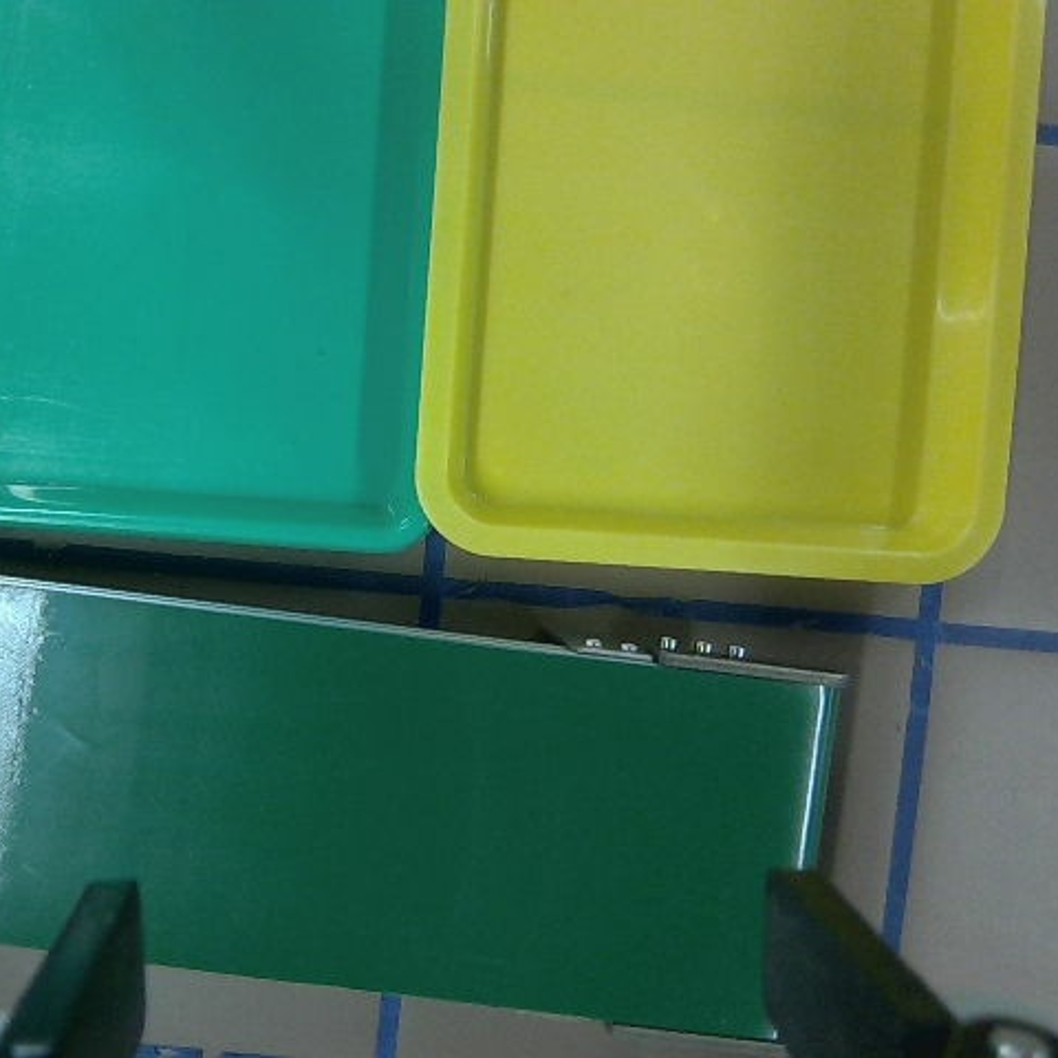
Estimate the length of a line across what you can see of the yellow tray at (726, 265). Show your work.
Physical size ≈ 26.6 cm
Edges: (432, 255), (1019, 294)
Size in pixels = √((1019 − 432)² + (294 − 255)²) = 588 px
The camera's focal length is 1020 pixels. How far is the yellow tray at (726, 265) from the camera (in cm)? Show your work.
Distance from the camera = focal length × physical size / size in pixels = 1020 × 26.6 / 588 = 46.1 cm
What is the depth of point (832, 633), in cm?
48.9
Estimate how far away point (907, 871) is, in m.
0.493
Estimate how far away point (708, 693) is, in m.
0.418
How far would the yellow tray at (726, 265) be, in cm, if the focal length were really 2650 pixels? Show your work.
Distance from the camera = focal length × physical size / size in pixels = 2650 × 26.6 / 588 = 119.9 cm
